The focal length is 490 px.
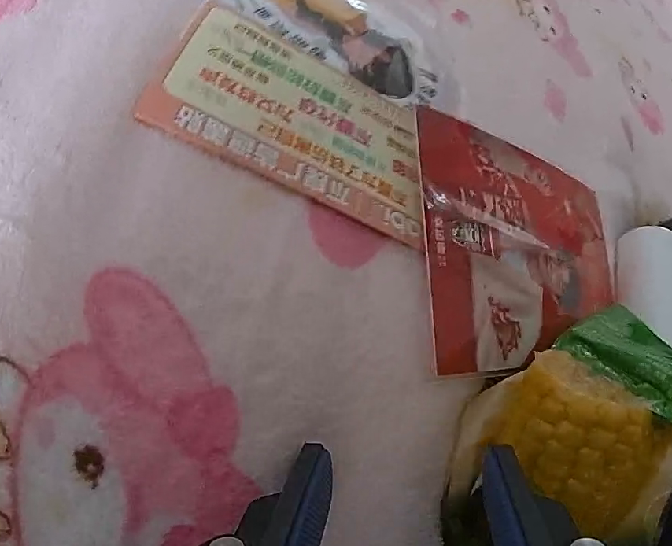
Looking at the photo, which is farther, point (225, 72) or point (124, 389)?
point (225, 72)

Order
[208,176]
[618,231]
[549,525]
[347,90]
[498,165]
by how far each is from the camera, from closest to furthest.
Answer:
[549,525], [208,176], [347,90], [498,165], [618,231]

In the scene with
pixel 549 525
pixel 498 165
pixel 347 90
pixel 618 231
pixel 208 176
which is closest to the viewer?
pixel 549 525

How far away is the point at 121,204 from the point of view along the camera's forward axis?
103mm

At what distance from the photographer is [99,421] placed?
0.086 m

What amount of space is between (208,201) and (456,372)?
8.5cm

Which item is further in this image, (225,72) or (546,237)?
(546,237)

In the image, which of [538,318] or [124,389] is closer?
[124,389]

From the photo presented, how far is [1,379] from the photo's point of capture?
77 mm

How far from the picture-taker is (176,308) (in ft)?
0.338

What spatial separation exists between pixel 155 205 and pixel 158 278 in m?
0.018

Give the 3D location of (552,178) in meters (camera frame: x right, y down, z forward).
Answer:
(0.094, -0.044, 0.198)

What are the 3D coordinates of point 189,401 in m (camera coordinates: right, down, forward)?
(-0.032, 0.026, 0.098)

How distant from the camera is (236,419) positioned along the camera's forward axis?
102mm

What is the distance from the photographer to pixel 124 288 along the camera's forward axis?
0.098m

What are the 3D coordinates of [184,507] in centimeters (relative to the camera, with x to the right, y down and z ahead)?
(-3.3, 4.7, 8.9)

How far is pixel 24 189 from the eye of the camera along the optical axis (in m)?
0.090

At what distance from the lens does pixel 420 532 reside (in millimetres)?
115

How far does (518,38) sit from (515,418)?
0.720ft

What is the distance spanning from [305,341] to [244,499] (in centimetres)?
4.1

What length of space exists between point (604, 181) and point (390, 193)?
0.169 m

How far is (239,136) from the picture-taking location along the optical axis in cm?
12.5
